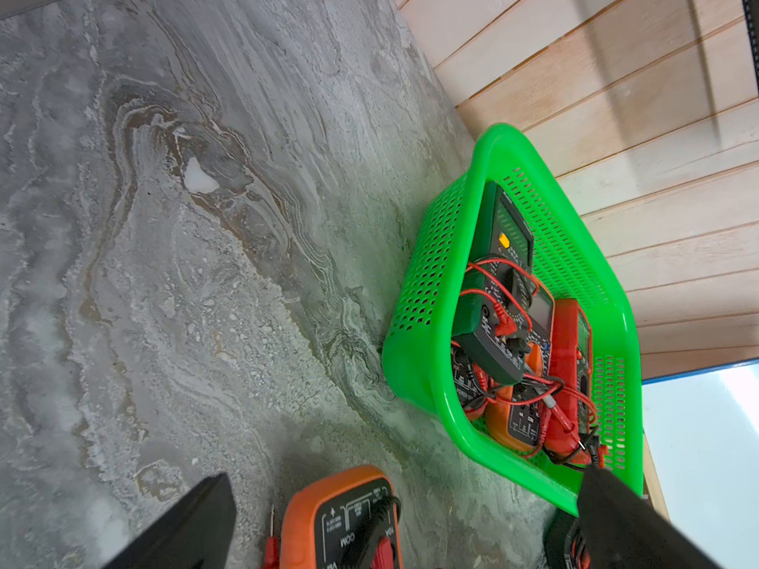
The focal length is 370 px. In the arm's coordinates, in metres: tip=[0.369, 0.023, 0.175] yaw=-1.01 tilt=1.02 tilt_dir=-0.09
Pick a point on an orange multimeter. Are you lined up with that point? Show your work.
Orange multimeter: at (340, 552)
Where the gripper would land if lowered straight down: (200, 435)
Error right in the picture ≈ 0.065 m
Error up in the picture ≈ -0.058 m
Picture right, in the arm's axes = (cos(yaw), sin(yaw)) = (cos(-1.01), sin(-1.01)) = (0.532, -0.847)
Picture up, in the arm's axes = (-sin(yaw), cos(yaw)) = (0.847, 0.532)
Move = error right × picture right + error up × picture up = 0.065 × (0.532, -0.847) + (-0.058) × (0.847, 0.532) = (-0.015, -0.086) m
Target = tip + move = (0.369, 0.023) + (-0.015, -0.086) = (0.354, -0.063) m
Distance to move = √((-0.015)² + (-0.086)²) = 0.087 m
Lined up (within 0.02 m)? 0.087 ≥ 0.02, so no
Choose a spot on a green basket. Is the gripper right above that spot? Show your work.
Green basket: at (571, 265)
Where the gripper would land if lowered straight down: (200, 435)
Error right in the picture ≈ 0.358 m
Error up in the picture ≈ 0.155 m
Picture right, in the arm's axes = (cos(yaw), sin(yaw)) = (cos(-1.01), sin(-1.01)) = (0.532, -0.847)
Picture up, in the arm's axes = (-sin(yaw), cos(yaw)) = (0.847, 0.532)
Move = error right × picture right + error up × picture up = 0.358 × (0.532, -0.847) + 0.155 × (0.847, 0.532) = (0.322, -0.221) m
Target = tip + move = (0.369, 0.023) + (0.322, -0.221) = (0.691, -0.198) m
Distance to move = √(0.322² + (-0.221)²) = 0.391 m
Lined up (within 0.02 m)? 0.391 ≥ 0.02, so no
